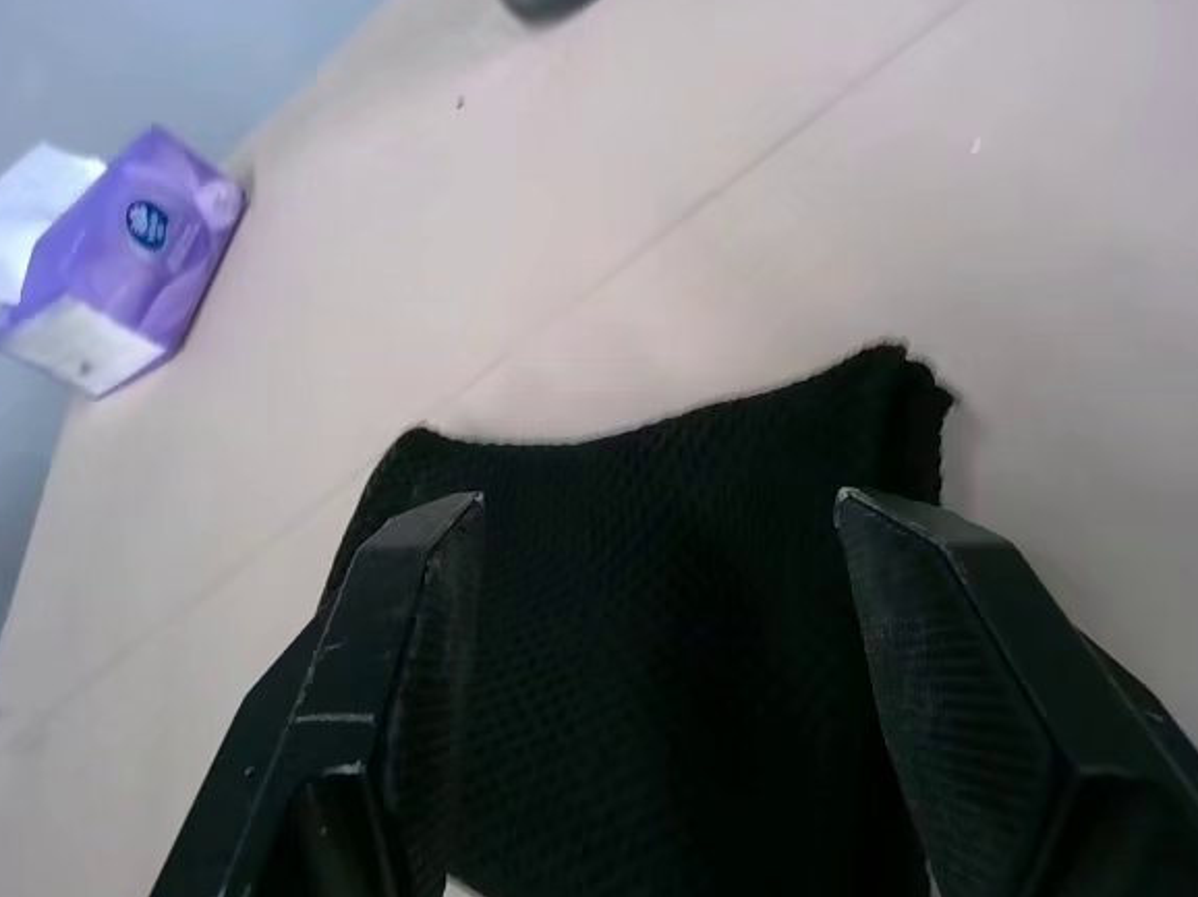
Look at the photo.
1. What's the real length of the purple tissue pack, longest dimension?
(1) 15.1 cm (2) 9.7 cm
1
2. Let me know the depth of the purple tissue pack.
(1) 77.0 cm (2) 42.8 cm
2
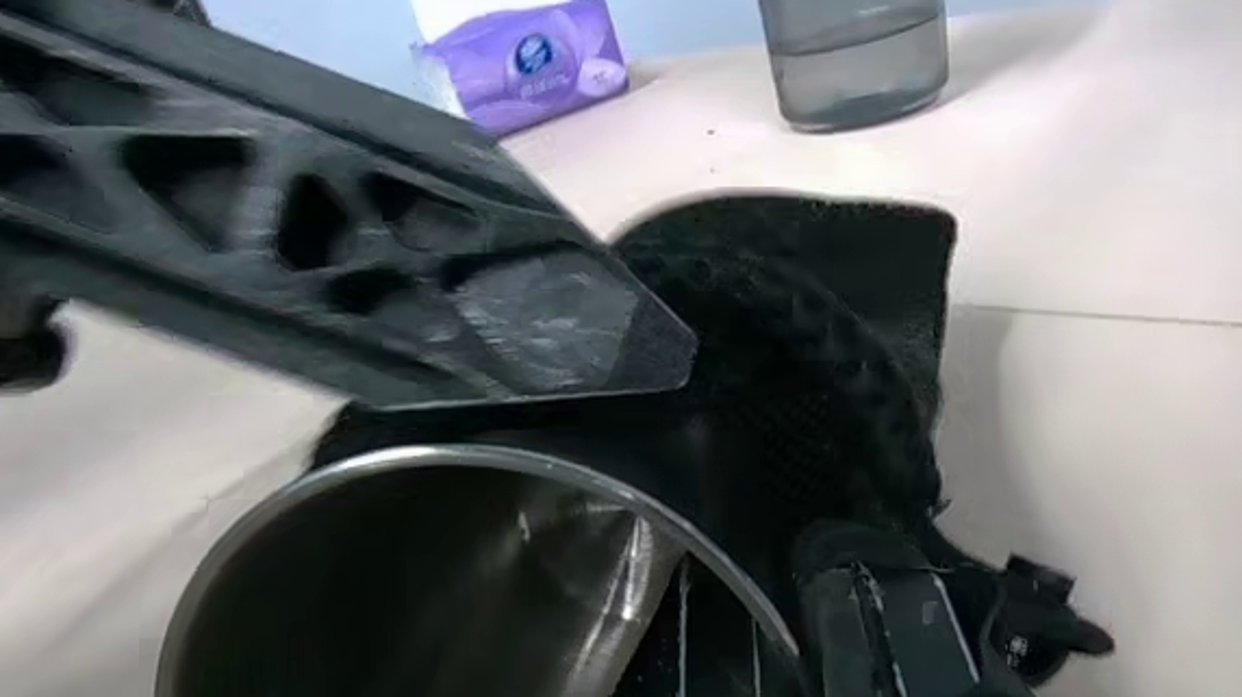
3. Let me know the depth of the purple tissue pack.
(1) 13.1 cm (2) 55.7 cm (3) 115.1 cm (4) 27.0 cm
2
